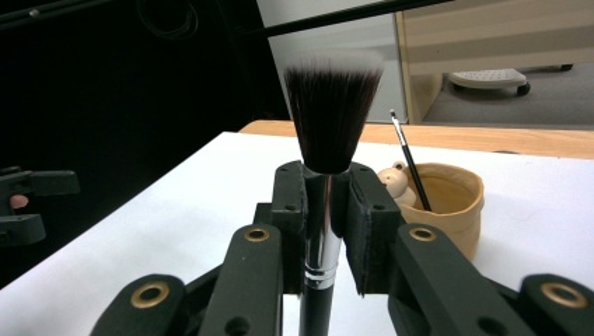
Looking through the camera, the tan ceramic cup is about 28 cm away.
